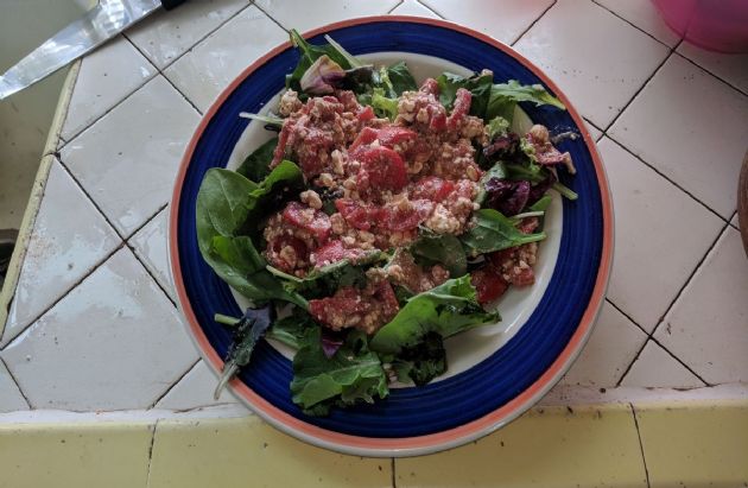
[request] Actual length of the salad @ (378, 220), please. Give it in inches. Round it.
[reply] Roughly 10 in.
